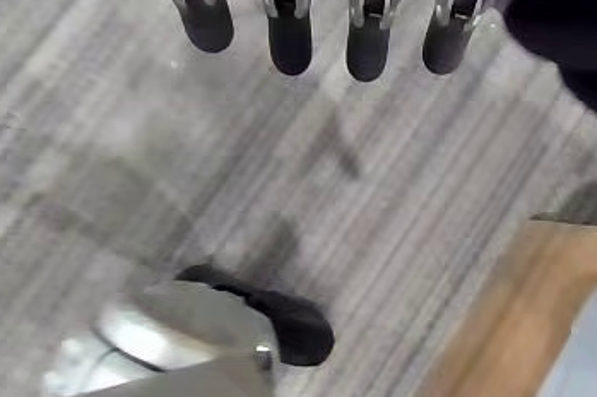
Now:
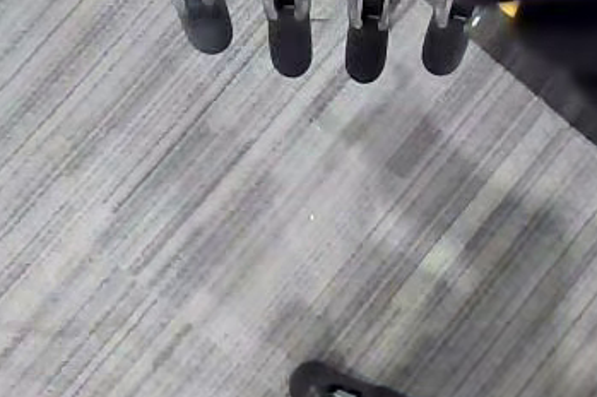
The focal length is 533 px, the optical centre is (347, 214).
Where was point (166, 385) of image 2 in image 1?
[25, 257]
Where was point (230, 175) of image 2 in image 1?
[71, 15]
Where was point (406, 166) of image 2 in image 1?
hidden
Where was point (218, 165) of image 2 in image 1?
[55, 3]
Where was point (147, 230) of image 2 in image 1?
out of view
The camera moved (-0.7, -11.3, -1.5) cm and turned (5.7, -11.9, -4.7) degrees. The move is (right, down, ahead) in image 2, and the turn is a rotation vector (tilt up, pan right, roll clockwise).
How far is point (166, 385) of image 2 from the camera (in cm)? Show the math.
Same point in image 1: (25, 257)
Lens distortion: small
Without the rotation = (25, 257) rotated by (-5.7, 11.9, 4.7) degrees = (154, 284)
Shift in y = 284 − 385 = -101 px
Pixels from centre = 284 − 214 = 70 px
Depth = (focal length × move down − pixels from centre × move ahead) ÷ shift = (533 × (-11.3) − 70 × (-1.5)) ÷ (-101) = (-6022.9 − (-105)) ÷ (-101) = -5917.9 ÷ (-101) = 58.6 cm
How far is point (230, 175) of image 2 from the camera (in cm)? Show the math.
Same point in image 1: (71, 15)
Lens distortion: small
Without the rotation = (71, 15) rotated by (-5.7, 11.9, 4.7) degrees = (218, 71)
Shift in y = 71 − 175 = -104 px
Pixels from centre = 71 − 214 = -143 px
Depth = (focal length × move down − pixels from centre × move ahead) ÷ shift = (533 × (-11.3) − (-143) × (-1.5)) ÷ (-104) = (-6022.9 − 214.5) ÷ (-104) = -6237.4 ÷ (-104) = 60.0 cm
